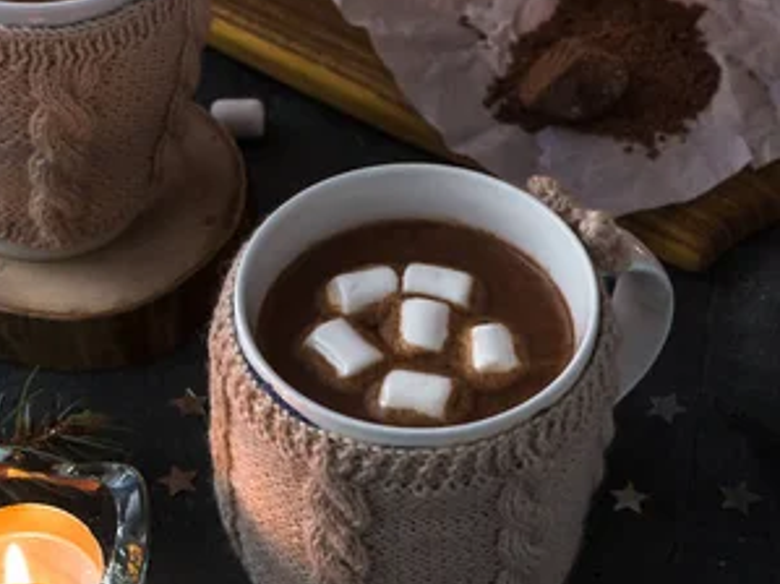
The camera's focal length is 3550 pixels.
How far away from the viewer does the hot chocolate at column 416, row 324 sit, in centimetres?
about 81.3 cm

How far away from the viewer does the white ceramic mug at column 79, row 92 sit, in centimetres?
about 85.4 cm

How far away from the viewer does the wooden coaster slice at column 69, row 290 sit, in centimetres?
about 90.5 cm

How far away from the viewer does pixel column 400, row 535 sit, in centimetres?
about 79.7 cm

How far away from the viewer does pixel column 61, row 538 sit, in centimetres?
about 83.7 cm

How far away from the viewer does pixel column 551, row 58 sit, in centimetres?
about 94.9 cm

